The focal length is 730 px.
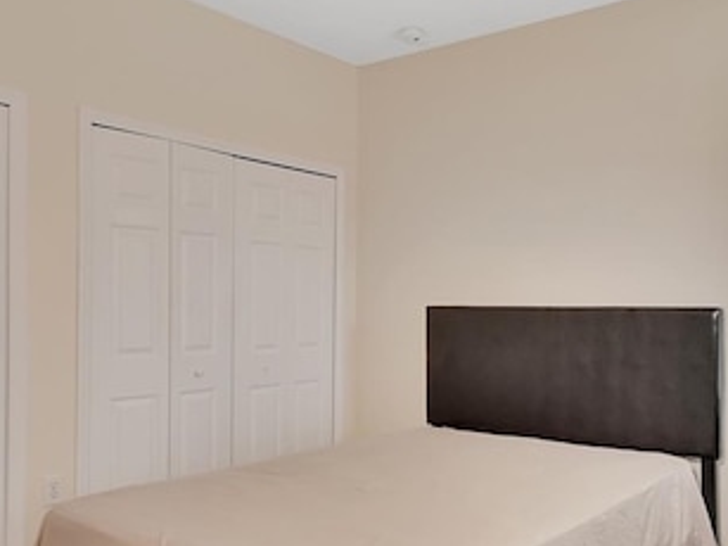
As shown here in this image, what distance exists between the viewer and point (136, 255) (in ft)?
12.1

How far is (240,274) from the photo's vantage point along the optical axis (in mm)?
4073

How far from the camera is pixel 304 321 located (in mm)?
4376

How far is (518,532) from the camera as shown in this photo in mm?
1935

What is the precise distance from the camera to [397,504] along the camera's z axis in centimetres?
225

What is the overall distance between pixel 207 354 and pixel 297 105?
1513mm

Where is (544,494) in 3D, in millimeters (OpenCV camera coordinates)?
(602, 740, 2327)

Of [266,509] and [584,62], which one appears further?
[584,62]

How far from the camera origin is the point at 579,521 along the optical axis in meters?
2.08

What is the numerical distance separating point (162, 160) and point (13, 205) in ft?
2.32

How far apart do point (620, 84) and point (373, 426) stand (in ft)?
7.98

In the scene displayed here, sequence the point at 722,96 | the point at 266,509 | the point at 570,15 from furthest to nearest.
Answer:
the point at 570,15 > the point at 722,96 > the point at 266,509

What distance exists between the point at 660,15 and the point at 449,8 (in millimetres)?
1032

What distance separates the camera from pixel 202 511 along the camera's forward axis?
7.26ft

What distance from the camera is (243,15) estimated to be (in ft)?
13.5

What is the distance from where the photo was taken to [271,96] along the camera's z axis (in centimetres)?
431

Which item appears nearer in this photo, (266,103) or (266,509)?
(266,509)

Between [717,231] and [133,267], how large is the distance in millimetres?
2666

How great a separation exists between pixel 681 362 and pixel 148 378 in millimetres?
2486

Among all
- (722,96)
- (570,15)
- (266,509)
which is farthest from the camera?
(570,15)

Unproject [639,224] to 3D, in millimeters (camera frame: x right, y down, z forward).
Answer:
(1313, -235, 3360)

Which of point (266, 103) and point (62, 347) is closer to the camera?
point (62, 347)

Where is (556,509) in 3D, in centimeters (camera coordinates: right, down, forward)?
(60, 73, 216)
